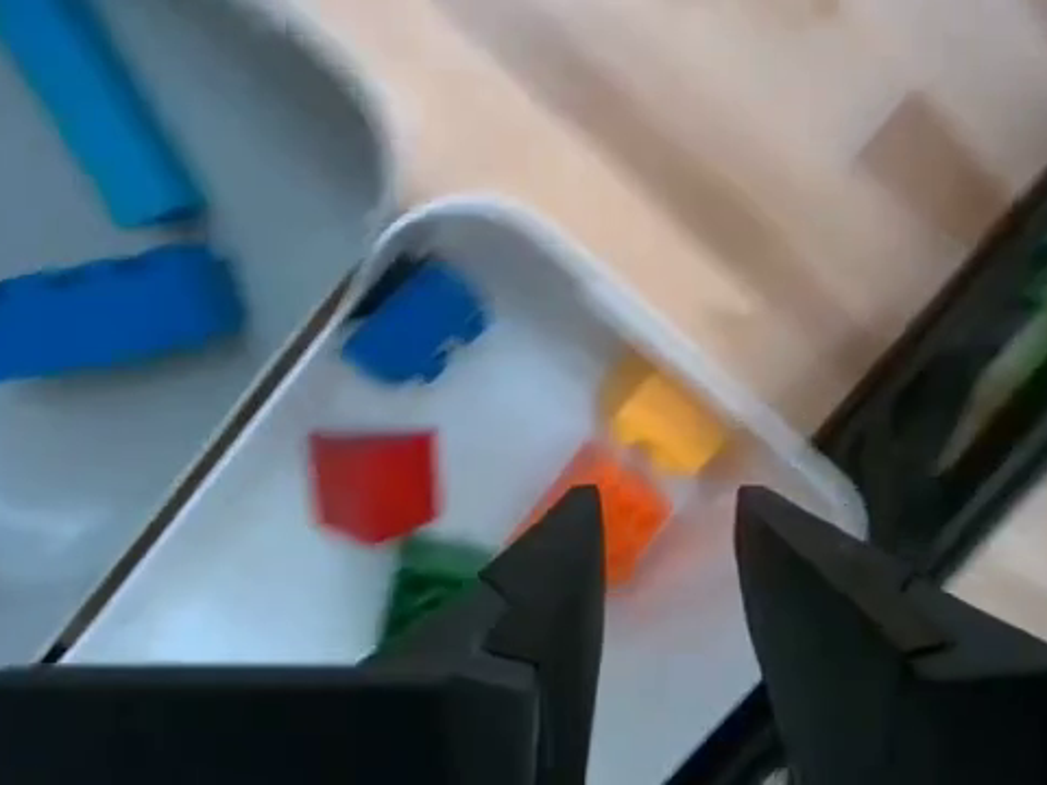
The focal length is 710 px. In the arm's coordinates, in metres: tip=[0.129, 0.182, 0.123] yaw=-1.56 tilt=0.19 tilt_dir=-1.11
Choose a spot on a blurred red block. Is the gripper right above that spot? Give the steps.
Blurred red block: at (374, 485)
Going straight down, the gripper lands at: (583, 347)
Gap right in the picture ≈ -0.066 m
Gap up in the picture ≈ -0.039 m
Picture right, in the arm's axes = (cos(yaw), sin(yaw)) = (cos(-1.56), sin(-1.56)) = (0.011, -1.000)
Picture up, in the arm's axes = (-sin(yaw), cos(yaw)) = (1.000, 0.011)
Move = gap right × picture right + gap up × picture up = -0.066 × (0.011, -1.000) + (-0.039) × (1.000, 0.011) = (-0.040, 0.066) m
Target = tip + move = (0.129, 0.182) + (-0.040, 0.066) = (0.089, 0.248) m
Length of the move = √((-0.040)² + 0.066²) = 0.077 m
Lined up (within 0.02 m)? 0.077 ≥ 0.02, so no
